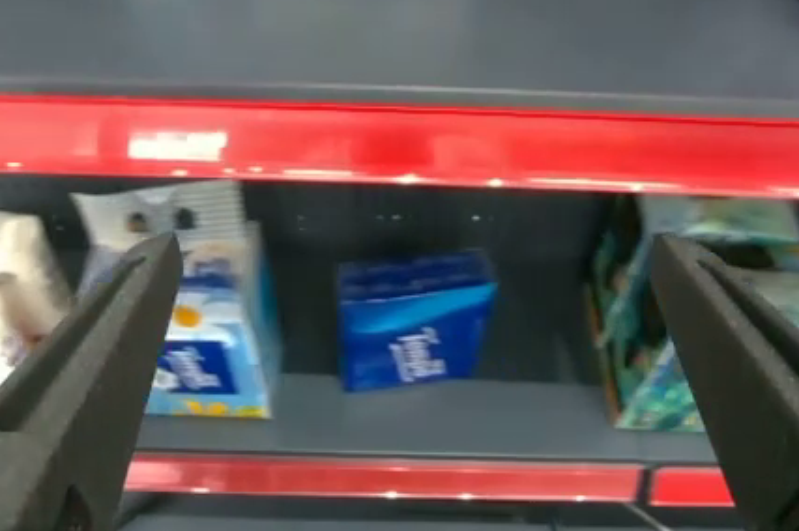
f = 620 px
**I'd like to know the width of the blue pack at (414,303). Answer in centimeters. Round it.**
Approximately 14 centimeters.

